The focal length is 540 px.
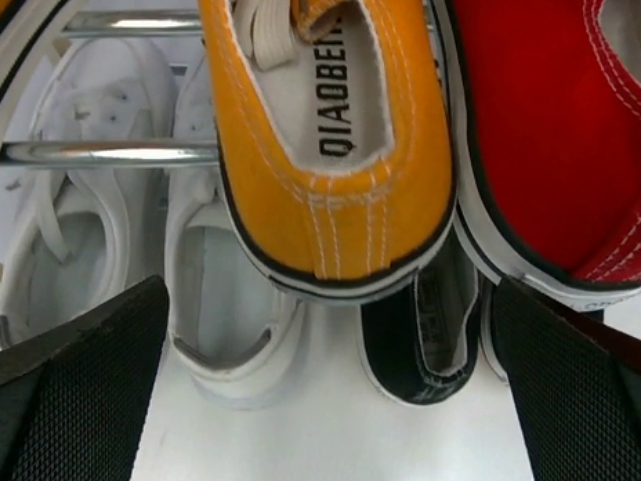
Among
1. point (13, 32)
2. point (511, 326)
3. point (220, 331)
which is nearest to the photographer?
point (511, 326)

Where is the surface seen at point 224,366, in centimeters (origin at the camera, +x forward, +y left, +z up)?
(24.5, 4.3, -5.6)

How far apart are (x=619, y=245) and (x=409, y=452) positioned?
0.776 feet

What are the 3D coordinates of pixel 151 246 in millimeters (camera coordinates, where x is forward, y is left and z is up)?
(295, 90, -3)

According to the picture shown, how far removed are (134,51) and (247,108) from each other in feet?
0.899

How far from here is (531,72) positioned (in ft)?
0.441

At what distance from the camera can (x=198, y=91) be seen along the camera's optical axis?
0.310 metres

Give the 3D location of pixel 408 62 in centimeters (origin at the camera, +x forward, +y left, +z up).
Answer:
(12.7, -2.1, 4.2)

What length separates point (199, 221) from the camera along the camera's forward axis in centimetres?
27.5

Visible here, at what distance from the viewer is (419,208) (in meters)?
0.122

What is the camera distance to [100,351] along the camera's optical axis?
110 mm

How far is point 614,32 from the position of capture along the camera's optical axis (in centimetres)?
15.1

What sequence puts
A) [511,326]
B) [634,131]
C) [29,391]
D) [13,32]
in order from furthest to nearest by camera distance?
[13,32]
[511,326]
[634,131]
[29,391]

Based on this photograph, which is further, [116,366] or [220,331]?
[220,331]

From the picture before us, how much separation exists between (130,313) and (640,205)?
0.114m

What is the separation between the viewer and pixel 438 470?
31.3cm

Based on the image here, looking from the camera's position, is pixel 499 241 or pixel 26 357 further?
pixel 499 241

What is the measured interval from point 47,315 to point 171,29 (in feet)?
0.536

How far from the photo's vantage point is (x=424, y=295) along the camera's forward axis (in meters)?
0.265

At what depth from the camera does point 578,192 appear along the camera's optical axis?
121 millimetres

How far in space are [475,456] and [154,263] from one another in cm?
21.4

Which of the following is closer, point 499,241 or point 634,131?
point 634,131

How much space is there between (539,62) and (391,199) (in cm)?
5.7
